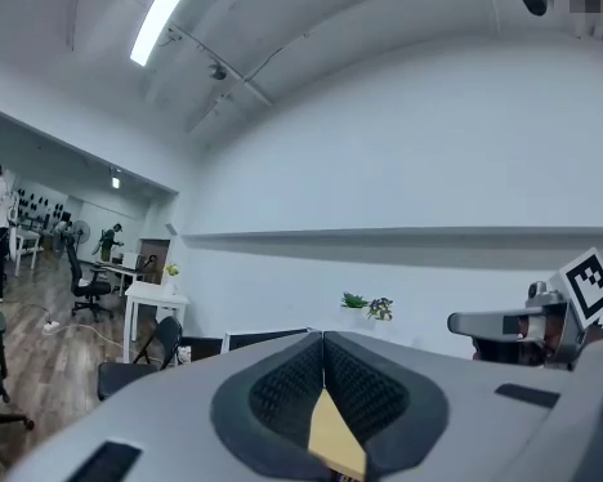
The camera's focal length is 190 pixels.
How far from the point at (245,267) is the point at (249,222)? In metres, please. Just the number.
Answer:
0.41
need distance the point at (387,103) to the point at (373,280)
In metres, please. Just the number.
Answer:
1.10
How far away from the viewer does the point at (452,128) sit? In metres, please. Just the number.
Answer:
0.72
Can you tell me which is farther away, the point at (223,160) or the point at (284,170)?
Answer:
point at (223,160)
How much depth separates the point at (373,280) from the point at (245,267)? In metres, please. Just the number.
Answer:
0.73
